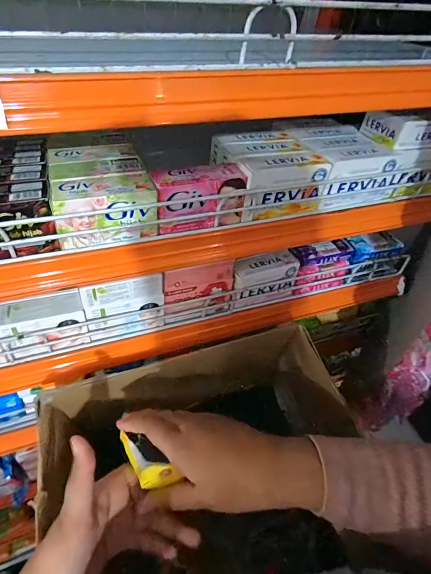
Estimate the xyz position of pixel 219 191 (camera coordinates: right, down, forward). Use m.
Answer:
(0.003, -0.095, 0.320)

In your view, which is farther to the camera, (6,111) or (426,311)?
(426,311)

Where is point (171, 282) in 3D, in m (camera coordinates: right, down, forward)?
(-0.053, -0.007, 0.395)

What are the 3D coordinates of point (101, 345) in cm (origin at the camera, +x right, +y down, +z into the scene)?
(-14.3, 7.1, 41.4)

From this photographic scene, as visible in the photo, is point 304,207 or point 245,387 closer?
point 304,207

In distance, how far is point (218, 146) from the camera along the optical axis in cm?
36.9

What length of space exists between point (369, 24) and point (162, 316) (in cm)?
55.7

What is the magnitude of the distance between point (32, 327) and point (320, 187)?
351mm

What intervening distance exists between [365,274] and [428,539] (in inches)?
12.69

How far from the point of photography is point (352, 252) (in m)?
0.489

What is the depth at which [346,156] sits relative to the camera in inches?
14.16

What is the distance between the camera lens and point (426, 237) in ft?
1.740

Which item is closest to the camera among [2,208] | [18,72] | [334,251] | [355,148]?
[18,72]

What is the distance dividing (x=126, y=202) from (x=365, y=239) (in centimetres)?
36.8

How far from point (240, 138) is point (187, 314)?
0.758 ft

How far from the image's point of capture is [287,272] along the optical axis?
462 millimetres

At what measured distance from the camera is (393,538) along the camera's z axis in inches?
12.00

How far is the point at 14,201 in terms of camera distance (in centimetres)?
25.5

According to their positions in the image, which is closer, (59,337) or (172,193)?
(172,193)

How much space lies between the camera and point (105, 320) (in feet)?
1.299

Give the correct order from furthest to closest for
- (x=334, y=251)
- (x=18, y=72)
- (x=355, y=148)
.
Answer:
(x=334, y=251), (x=355, y=148), (x=18, y=72)

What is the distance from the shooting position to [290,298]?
50.6 cm

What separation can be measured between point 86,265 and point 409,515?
35.2 cm
